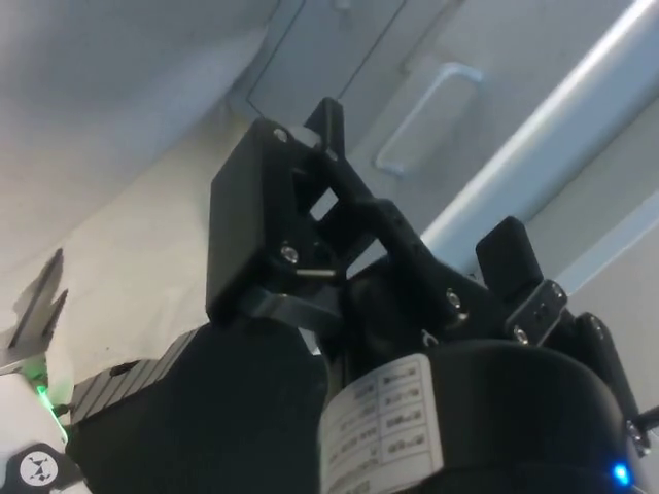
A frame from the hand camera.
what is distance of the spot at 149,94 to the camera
514 millimetres
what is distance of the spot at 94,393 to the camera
1012 millimetres
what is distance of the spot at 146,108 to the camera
522 millimetres
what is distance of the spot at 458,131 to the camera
312 millimetres
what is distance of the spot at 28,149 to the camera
475 millimetres
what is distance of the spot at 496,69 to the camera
299 millimetres
